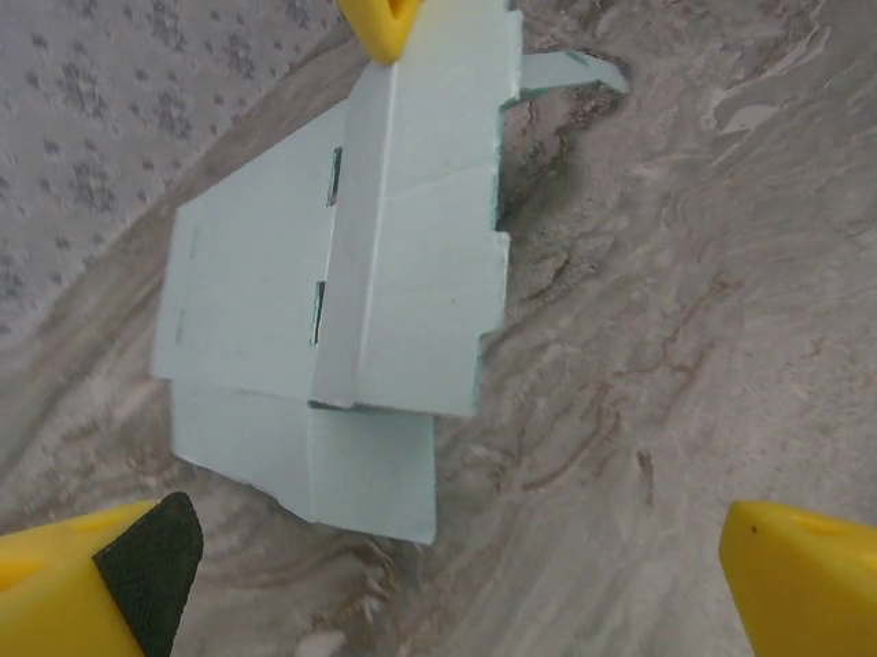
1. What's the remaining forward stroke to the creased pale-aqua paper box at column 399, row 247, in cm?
Something like 4.8cm.
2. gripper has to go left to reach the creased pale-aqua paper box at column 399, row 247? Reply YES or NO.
YES
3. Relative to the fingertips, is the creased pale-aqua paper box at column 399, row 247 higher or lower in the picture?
The creased pale-aqua paper box at column 399, row 247 is higher in the picture.
